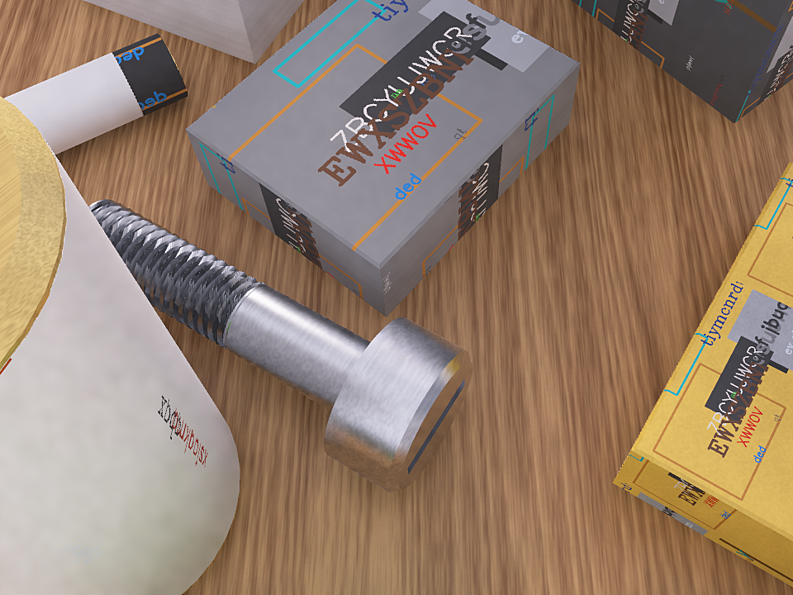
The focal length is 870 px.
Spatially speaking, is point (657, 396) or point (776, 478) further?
point (657, 396)

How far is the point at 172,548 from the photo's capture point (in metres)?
0.182

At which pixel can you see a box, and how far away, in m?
[385,135], 0.236 m

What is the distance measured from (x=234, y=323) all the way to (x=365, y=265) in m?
0.036

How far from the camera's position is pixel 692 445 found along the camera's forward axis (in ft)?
0.628

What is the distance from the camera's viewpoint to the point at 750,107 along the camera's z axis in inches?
10.41

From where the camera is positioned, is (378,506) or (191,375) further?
(378,506)

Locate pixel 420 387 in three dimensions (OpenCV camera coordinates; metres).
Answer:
(0.005, 0.020, 0.189)

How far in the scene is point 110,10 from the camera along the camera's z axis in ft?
0.991

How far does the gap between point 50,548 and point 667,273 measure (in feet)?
0.565

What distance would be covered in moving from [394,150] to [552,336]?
0.216 feet

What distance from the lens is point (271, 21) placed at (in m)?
0.285

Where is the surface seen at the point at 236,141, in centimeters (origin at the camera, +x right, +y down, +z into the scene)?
(-4.4, -4.3, 23.7)

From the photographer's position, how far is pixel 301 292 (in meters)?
0.246

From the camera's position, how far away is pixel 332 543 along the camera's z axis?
0.695ft

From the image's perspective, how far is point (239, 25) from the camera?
0.273m

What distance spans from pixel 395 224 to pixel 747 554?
0.378ft
